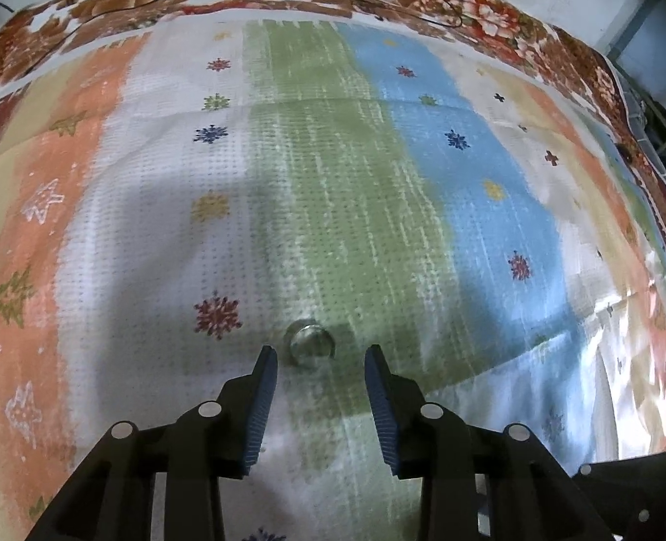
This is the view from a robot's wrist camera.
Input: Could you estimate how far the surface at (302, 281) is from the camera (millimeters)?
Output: 148 millimeters
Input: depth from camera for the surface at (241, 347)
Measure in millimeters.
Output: 130 millimeters
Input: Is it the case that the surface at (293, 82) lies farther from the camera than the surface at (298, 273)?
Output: yes
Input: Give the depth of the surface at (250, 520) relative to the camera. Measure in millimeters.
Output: 97 millimeters
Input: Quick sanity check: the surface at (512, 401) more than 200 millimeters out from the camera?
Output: no
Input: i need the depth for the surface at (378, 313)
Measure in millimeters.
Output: 149 millimeters
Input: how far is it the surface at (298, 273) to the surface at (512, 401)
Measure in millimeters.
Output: 148 millimeters
